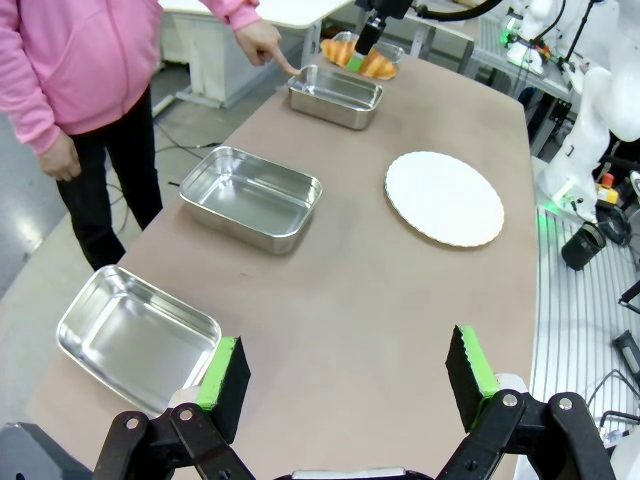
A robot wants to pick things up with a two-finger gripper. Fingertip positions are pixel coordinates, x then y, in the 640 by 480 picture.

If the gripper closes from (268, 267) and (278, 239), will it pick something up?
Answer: No

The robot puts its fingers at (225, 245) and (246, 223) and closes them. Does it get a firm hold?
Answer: Yes

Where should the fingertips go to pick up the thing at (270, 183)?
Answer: [[225, 211], [230, 251]]

